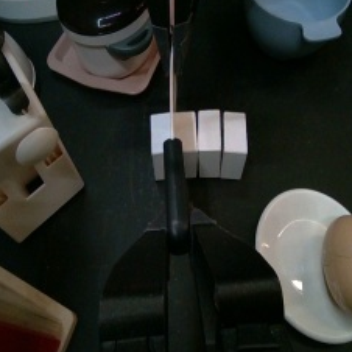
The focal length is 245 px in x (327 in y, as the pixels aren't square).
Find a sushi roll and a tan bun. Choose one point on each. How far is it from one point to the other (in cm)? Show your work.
Sushi roll: at (211, 142), depth ≈ 19.8 cm
Tan bun: at (346, 254), depth ≈ 15.9 cm
Gap in the image plane ≈ 10.2 cm
Depth gap = 19.8 - 15.9 = 3.9 cm
Total distance = √(gap in the image plane² + depth gap²) = √(10.2² + 3.9²) = 10.9 cm
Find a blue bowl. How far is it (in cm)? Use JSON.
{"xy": [299, 10], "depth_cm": 29.9}
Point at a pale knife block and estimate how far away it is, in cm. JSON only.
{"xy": [11, 161], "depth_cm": 14.8}
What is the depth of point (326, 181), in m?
0.216
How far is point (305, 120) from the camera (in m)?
0.242
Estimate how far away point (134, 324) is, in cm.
7.1
